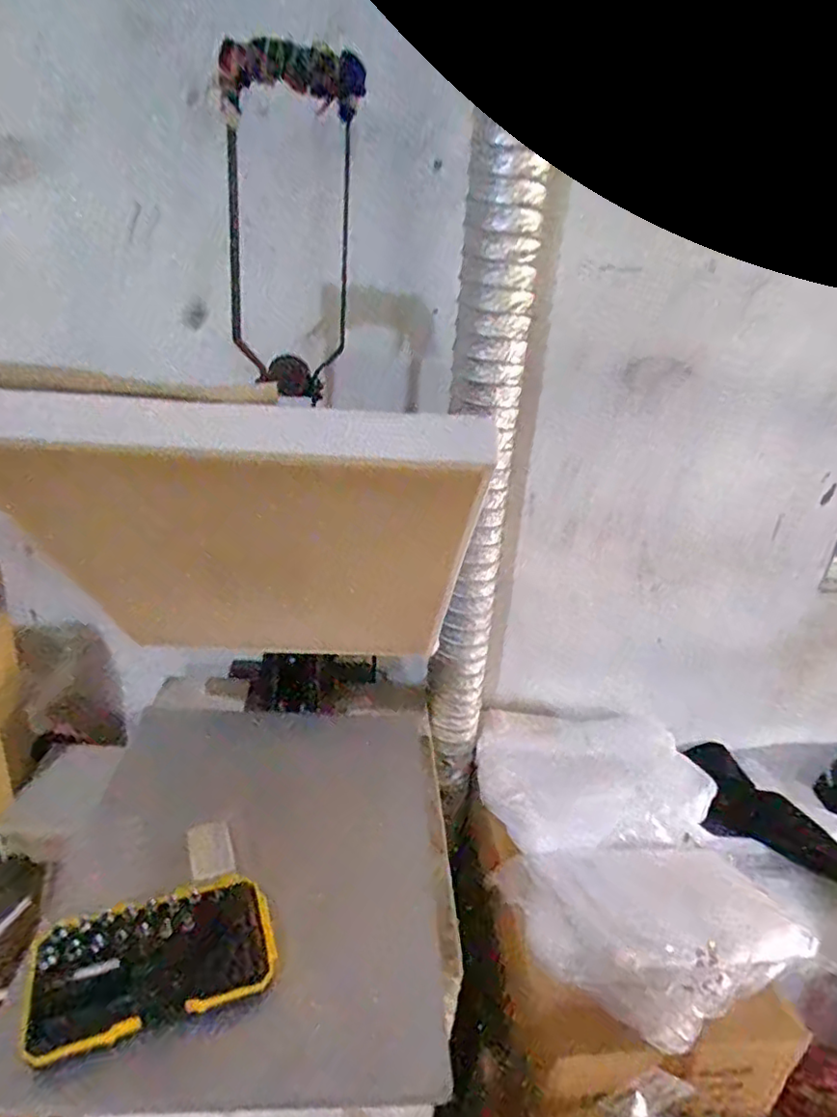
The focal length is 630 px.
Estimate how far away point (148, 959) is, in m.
0.545
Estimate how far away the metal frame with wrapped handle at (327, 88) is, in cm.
68.3
